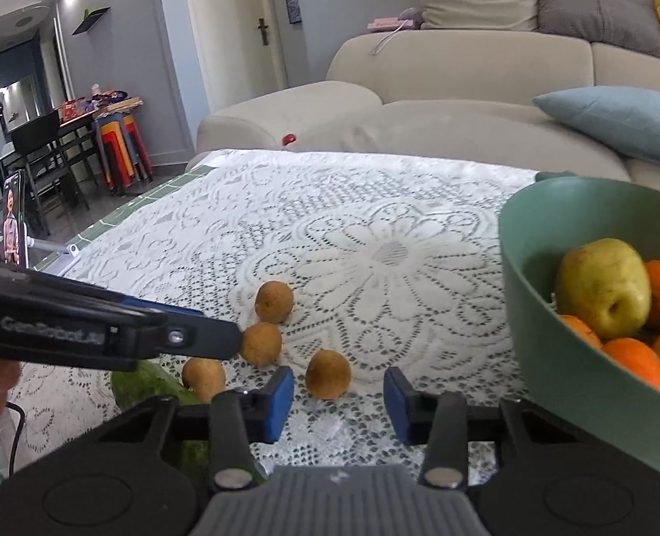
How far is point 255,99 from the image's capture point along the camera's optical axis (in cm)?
97.6

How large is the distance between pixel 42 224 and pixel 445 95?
286.3 centimetres

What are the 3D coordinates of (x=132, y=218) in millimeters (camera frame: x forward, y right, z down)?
(502, -311, -81)

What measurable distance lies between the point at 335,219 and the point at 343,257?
0.255 feet

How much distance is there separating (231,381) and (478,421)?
0.528 feet

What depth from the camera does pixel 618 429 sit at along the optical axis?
8.0 centimetres

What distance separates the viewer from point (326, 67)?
1.490 meters

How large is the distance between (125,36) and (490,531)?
10.090ft

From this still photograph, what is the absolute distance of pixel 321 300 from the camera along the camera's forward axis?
0.257m

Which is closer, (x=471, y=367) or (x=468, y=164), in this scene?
(x=471, y=367)

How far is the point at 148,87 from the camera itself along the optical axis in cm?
212.0

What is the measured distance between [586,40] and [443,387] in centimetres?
128.2

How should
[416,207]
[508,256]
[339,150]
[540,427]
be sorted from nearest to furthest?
[540,427] < [508,256] < [416,207] < [339,150]

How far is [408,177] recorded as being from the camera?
447 millimetres

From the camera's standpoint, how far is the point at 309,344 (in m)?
0.221

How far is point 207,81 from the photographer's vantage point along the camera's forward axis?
87.09 inches

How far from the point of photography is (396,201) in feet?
1.264

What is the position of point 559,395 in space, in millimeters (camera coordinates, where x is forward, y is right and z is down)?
(107, 85, 46)

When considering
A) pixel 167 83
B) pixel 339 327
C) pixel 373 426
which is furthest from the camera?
pixel 167 83

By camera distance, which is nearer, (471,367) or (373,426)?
(373,426)

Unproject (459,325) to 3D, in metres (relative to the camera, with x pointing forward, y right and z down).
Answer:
(0.214, 0.081, 0.036)

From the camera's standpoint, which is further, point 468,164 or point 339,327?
point 468,164

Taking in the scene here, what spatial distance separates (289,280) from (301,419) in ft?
0.436
